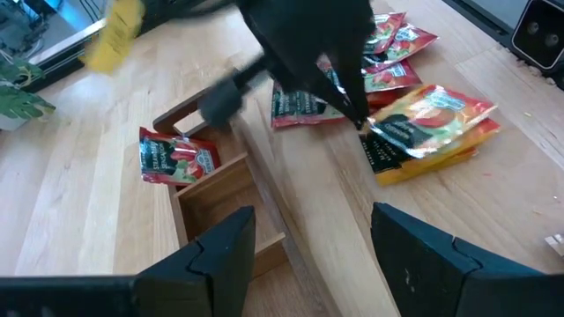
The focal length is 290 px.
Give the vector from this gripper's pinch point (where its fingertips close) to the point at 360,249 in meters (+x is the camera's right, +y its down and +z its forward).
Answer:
(0.045, 0.045, 0.097)

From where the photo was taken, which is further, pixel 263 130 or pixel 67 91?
pixel 67 91

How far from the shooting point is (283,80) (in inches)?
7.71

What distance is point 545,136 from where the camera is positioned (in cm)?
20.3

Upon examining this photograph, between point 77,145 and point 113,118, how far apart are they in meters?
0.065

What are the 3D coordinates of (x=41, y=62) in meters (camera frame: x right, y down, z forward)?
(-0.501, -0.206, 0.583)

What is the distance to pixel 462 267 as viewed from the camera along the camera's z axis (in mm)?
60

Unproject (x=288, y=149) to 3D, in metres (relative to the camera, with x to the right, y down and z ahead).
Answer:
(0.004, -0.012, 0.276)

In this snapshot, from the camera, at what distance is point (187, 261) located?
6.4 centimetres

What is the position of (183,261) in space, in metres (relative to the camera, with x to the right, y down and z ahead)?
(-0.022, 0.022, 0.064)

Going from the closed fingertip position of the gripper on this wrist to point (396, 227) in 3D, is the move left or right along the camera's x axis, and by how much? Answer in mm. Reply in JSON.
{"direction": "right", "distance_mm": 24}

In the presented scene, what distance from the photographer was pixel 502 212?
188 millimetres

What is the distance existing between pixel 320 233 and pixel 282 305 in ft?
0.192

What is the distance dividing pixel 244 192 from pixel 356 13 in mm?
167

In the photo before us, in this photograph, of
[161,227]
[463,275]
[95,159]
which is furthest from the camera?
[95,159]

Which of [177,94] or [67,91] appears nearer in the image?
[177,94]

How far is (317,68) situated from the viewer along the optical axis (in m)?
0.189

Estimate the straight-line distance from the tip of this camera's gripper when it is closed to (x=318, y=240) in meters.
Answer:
0.120

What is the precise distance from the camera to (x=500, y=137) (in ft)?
0.699

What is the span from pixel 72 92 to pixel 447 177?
593 millimetres

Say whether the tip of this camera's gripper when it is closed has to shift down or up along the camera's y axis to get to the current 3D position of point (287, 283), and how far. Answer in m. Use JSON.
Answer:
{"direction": "down", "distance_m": 0.072}

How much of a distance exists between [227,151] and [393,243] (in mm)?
219

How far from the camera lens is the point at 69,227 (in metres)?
0.326

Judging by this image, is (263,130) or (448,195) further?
(263,130)

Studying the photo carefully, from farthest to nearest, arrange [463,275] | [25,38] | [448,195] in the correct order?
[25,38]
[448,195]
[463,275]

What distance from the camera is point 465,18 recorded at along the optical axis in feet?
0.930

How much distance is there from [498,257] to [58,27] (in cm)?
447.9
